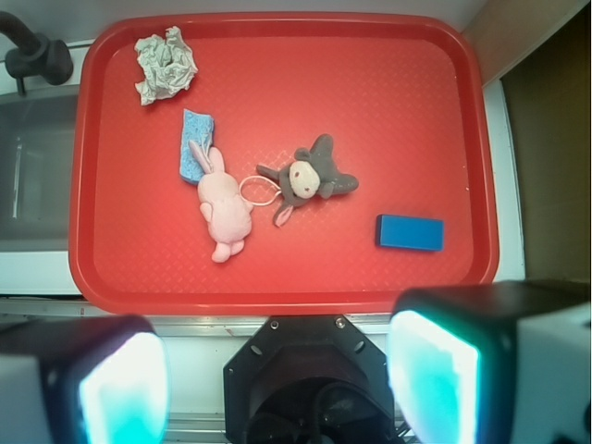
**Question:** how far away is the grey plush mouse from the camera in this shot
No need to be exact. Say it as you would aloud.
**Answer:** Eleven inches.

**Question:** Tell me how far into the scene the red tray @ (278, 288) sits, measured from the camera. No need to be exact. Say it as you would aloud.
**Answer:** Twelve inches.

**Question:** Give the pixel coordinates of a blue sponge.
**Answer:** (191, 166)

